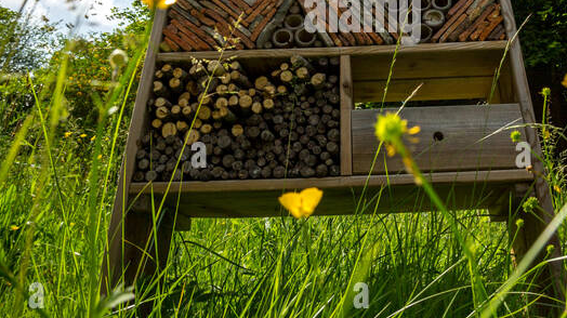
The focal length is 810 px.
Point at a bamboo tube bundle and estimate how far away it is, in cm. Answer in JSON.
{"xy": [241, 120], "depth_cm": 179.2}
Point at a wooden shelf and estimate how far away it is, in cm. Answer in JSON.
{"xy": [328, 182], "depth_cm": 161.1}
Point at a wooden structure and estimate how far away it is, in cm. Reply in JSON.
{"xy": [330, 30], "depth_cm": 183.9}
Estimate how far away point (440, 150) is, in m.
1.65
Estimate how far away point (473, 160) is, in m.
1.63
